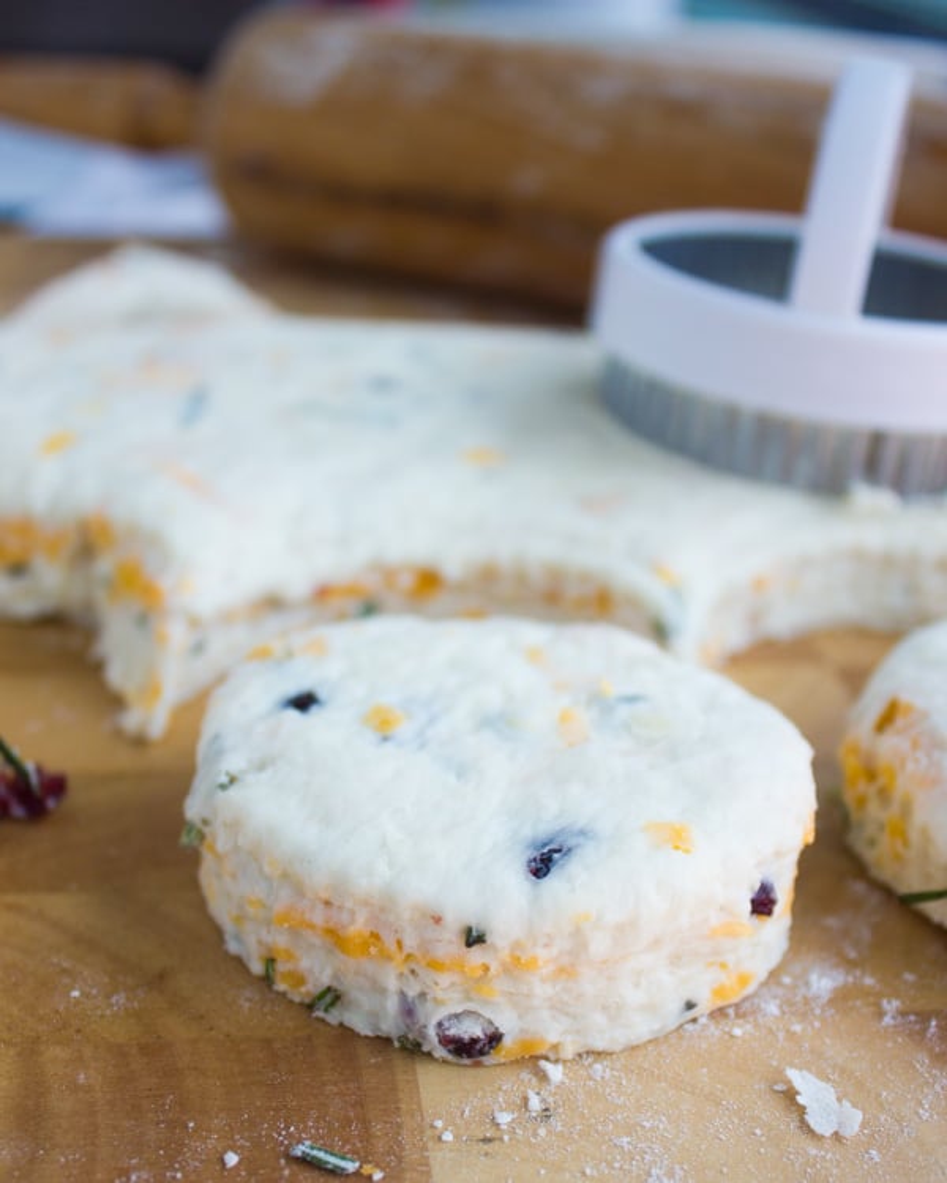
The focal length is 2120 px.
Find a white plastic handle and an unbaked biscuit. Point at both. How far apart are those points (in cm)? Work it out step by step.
White plastic handle: at (853, 188), depth ≈ 31.1 cm
Unbaked biscuit: at (499, 830), depth ≈ 23.0 cm
Difference across the image ≈ 10.0 cm
Depth difference = 31.1 - 23.0 = 8.1 cm
Straight-line distance = √(difference across the image² + depth difference²) = √(10.0² + 8.1²) = 12.9 cm
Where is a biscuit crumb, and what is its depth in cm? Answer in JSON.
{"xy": [824, 1106], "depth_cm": 22.7}
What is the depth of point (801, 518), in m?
0.313
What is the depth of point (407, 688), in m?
0.253
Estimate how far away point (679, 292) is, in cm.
31.8
